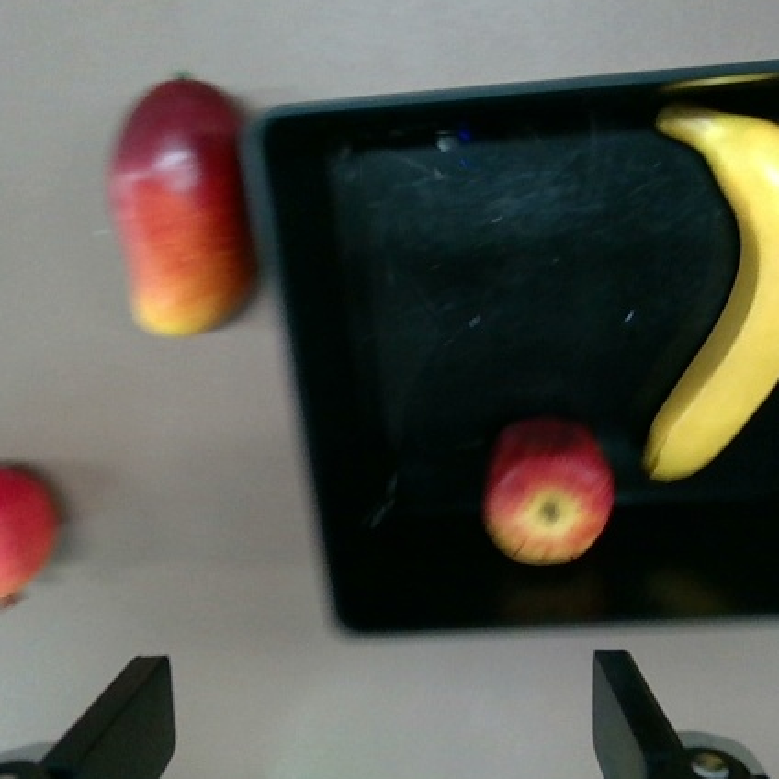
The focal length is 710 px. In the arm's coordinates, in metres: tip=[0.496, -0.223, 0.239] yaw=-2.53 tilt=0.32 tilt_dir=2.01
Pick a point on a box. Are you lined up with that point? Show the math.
Box: at (493, 258)
Where the gripper would land: (436, 338)
Error right in the image ≈ 0.030 m
Error up in the image ≈ 0.043 m
Image right, in the arm's axes = (cos(yaw), sin(yaw)) = (cos(-2.53), sin(-2.53)) = (-0.819, -0.574)
Image up, in the arm's axes = (-sin(yaw), cos(yaw)) = (0.574, -0.819)
Move = error right · image right + error up · image up = 0.030 · (-0.819, -0.574) + 0.043 · (0.574, -0.819) = (0.000, -0.052) m
Target = tip + move = (0.496, -0.223) + (0.000, -0.052) = (0.496, -0.275) m
Distance to move = √(0.000² + (-0.052)²) = 0.052 m
Lined up (within 0.02 m)? 0.052 ≥ 0.02, so no
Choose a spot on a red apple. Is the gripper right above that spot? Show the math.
Red apple: at (550, 478)
Where the gripper would land: (436, 338)
Error right in the image ≈ 0.058 m
Error up in the image ≈ -0.052 m
Image right, in the arm's axes = (cos(yaw), sin(yaw)) = (cos(-2.53), sin(-2.53)) = (-0.819, -0.574)
Image up, in the arm's axes = (-sin(yaw), cos(yaw)) = (0.574, -0.819)
Move = error right · image right + error up · image up = 0.058 · (-0.819, -0.574) + (-0.052) · (0.574, -0.819) = (-0.077, 0.009) m
Target = tip + move = (0.496, -0.223) + (-0.077, 0.009) = (0.419, -0.214) m
Distance to move = √((-0.077)² + 0.009²) = 0.078 m
Lined up (within 0.02 m)? 0.078 ≥ 0.02, so no
